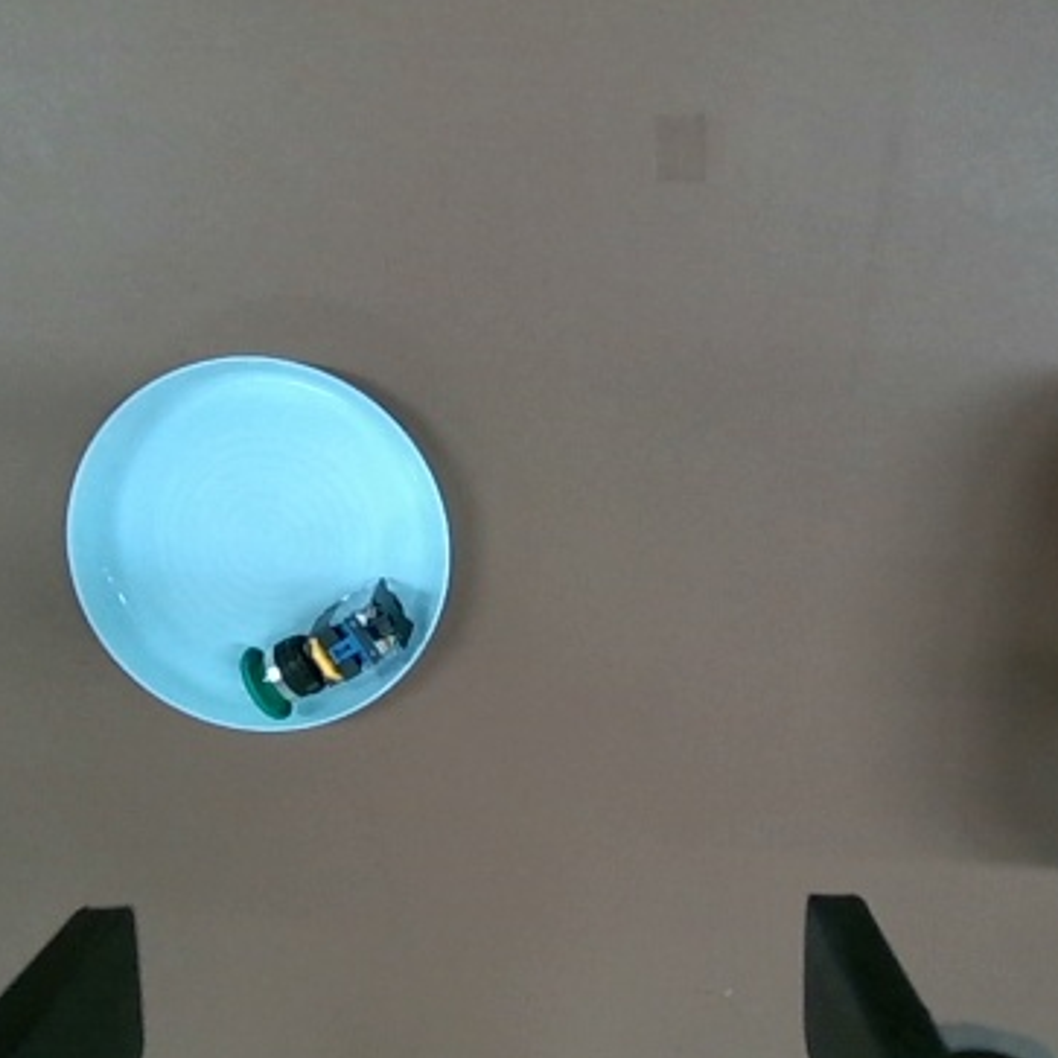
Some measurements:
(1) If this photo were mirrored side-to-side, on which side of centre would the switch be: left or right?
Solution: right
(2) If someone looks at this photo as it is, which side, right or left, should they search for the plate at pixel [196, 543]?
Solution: left
